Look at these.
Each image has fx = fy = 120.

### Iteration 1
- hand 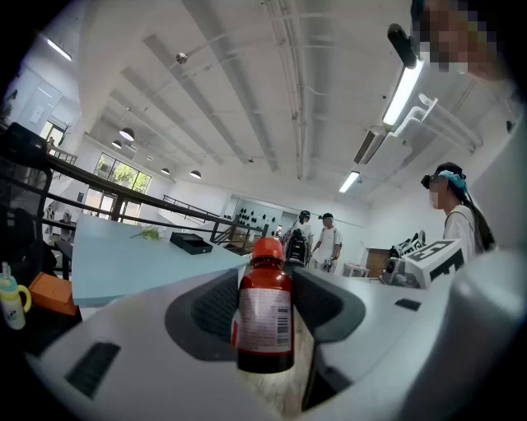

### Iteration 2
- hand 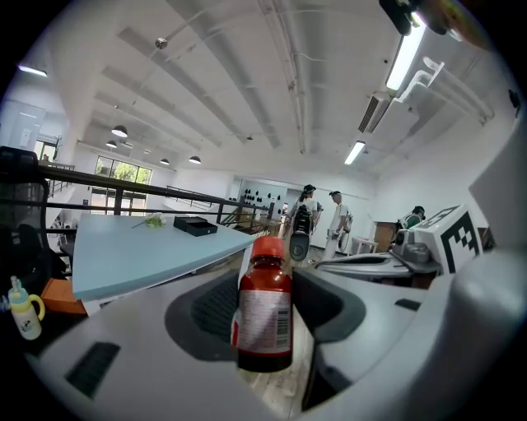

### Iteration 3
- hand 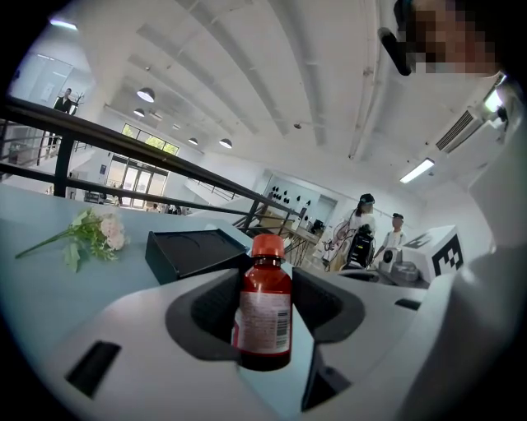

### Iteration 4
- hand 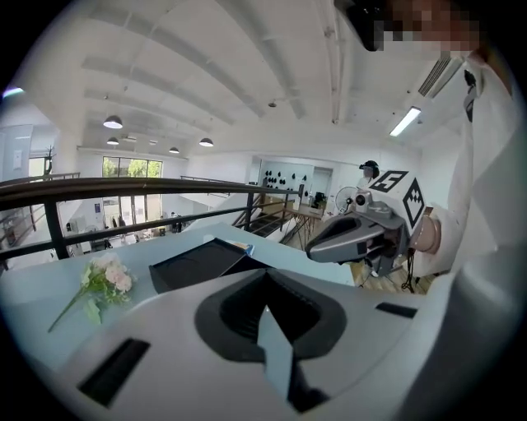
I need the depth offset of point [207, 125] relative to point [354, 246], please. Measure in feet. Roughly 14.1 feet.
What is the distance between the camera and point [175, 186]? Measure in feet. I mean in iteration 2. 20.1 feet from the camera.
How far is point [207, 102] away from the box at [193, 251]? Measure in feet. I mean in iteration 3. Roughly 17.6 feet.
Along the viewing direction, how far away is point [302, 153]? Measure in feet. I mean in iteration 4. About 12.6 feet.
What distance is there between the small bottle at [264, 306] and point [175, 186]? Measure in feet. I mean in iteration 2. That's roughly 26.1 feet.
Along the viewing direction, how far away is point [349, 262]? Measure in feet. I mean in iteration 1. Estimated at 12.5 feet.
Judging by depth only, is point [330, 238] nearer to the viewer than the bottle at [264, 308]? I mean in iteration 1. No.
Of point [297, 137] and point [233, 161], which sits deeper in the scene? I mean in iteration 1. Looks like point [233, 161].
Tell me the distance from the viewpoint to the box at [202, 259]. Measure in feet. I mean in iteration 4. Around 1.0 feet.
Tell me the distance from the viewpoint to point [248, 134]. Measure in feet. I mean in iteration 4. 14.8 feet or so.
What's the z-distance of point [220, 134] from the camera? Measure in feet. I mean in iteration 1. The depth is 12.0 feet.
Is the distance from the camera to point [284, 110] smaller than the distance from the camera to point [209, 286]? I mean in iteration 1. No.
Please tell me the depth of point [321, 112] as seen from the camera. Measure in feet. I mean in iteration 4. Maybe 9.8 feet.
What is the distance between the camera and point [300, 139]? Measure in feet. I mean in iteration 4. Looks like 12.4 feet.
